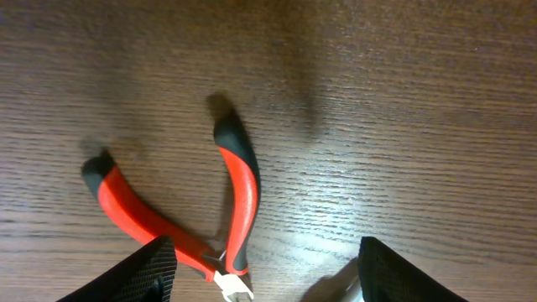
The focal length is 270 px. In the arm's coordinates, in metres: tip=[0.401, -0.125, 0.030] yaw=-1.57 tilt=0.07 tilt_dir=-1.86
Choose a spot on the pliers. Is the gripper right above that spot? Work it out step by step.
Pliers: at (140, 222)
Spot straight below the gripper: (261, 204)
Offset right in the image ≈ -0.055 m
Offset up in the image ≈ -0.010 m
Image right, in the arm's axes = (cos(yaw), sin(yaw)) = (cos(-1.57), sin(-1.57)) = (0.001, -1.000)
Image up, in the arm's axes = (-sin(yaw), cos(yaw)) = (1.000, 0.001)
Move = offset right · image right + offset up · image up = -0.055 · (0.001, -1.000) + (-0.010) · (1.000, 0.001) = (-0.010, 0.055) m
New position = tip + move = (0.401, -0.125) + (-0.010, 0.055) = (0.391, -0.070) m
Length of the move = √((-0.010)² + 0.055²) = 0.056 m
Lined up (within 0.02 m)? 0.056 ≥ 0.02, so no
